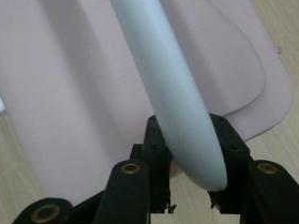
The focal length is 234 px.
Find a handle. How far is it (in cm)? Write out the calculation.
Location: (174, 90)
Edges: (148, 96), (193, 78)
Span in pixels = √((193 - 148)² + (96 - 78)²) = 48 px
Physical span ≈ 1.5 cm
Depth = focal length × physical span / span in pixels = 234 × 1.5 / 48 = 7.3 cm
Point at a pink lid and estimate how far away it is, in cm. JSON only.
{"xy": [71, 86], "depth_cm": 12.0}
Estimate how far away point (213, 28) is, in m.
0.14
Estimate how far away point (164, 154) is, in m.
0.07
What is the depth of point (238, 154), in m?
0.07
